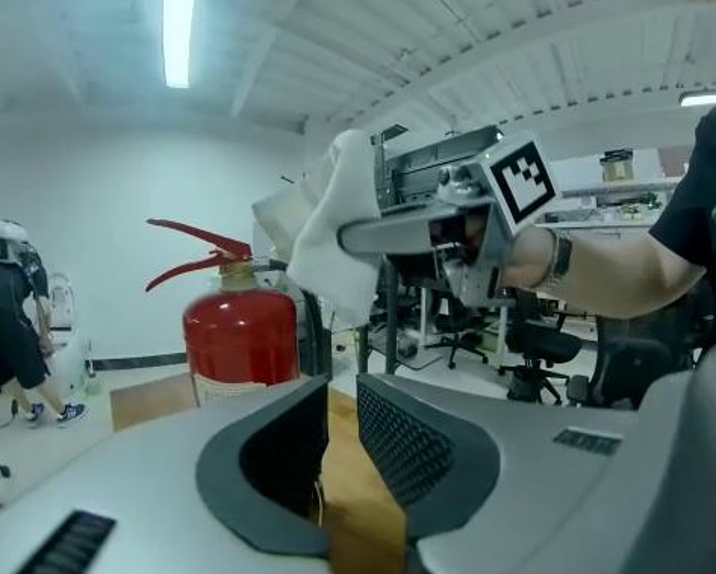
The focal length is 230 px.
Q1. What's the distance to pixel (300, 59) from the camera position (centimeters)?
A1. 141.3

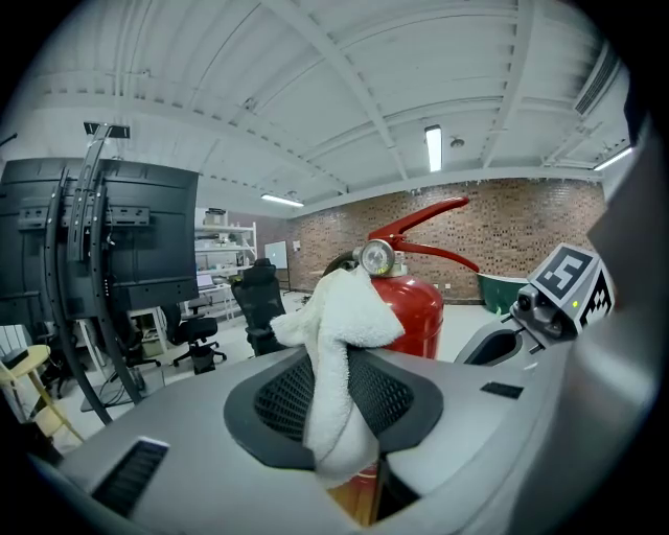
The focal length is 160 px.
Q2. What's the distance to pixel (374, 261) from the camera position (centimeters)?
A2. 14.7

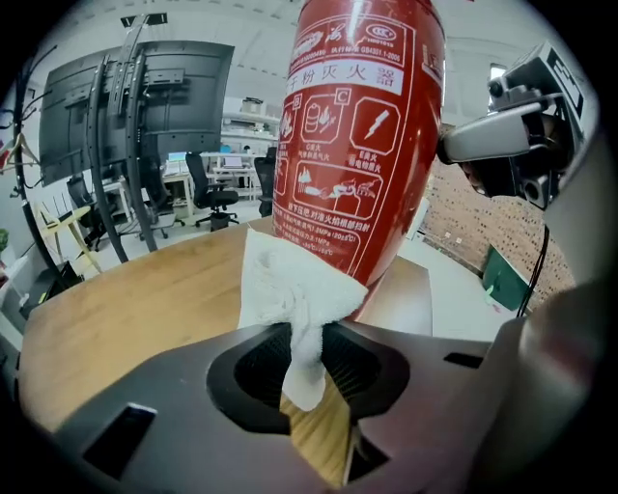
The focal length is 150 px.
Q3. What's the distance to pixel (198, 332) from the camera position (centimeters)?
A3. 16.0

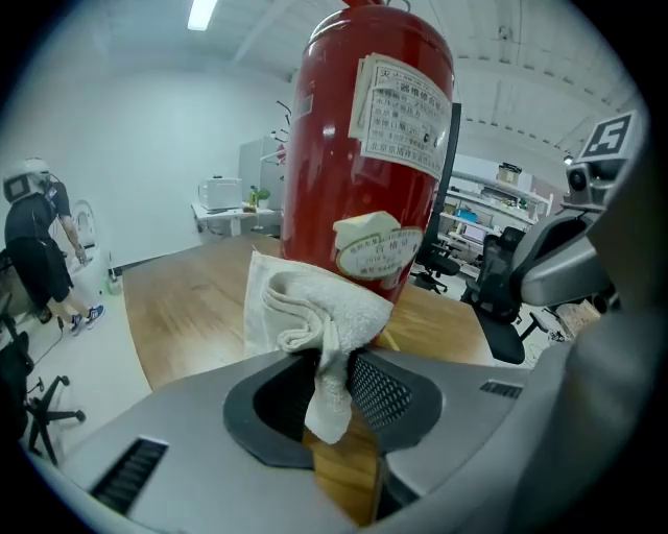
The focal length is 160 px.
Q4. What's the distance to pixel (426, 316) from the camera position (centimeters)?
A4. 35.3

